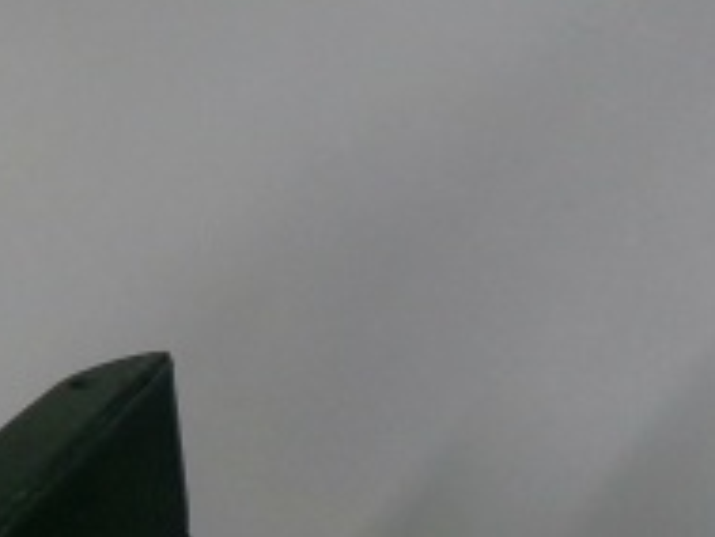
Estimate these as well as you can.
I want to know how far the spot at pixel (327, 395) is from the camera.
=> The camera is 15.0 cm from the spot at pixel (327, 395).
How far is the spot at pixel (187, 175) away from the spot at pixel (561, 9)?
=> Estimated: 9.0 cm.
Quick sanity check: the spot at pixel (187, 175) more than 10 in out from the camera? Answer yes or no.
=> No
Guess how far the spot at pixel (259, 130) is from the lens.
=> 18.8 cm or so.
